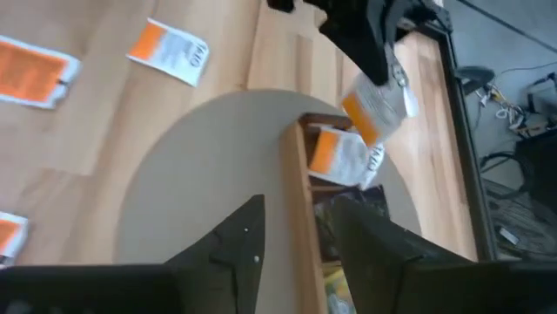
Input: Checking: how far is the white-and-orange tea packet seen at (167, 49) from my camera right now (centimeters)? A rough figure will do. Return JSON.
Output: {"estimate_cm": 34}
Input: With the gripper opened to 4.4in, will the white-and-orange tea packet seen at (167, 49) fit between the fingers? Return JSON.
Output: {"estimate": true}
